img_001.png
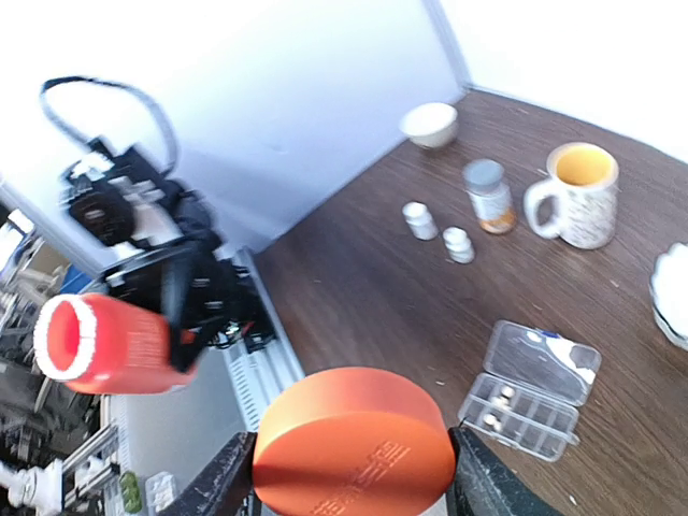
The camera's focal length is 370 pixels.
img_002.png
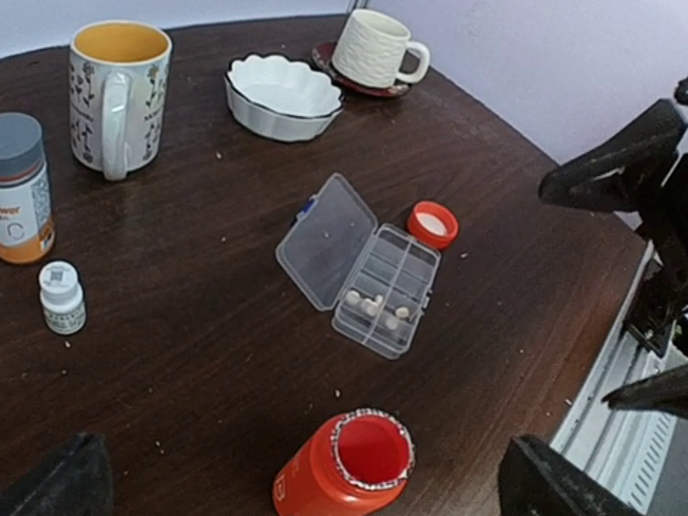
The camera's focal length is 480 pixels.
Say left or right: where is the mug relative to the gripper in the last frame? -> Left
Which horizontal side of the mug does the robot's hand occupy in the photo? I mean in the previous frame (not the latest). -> Left
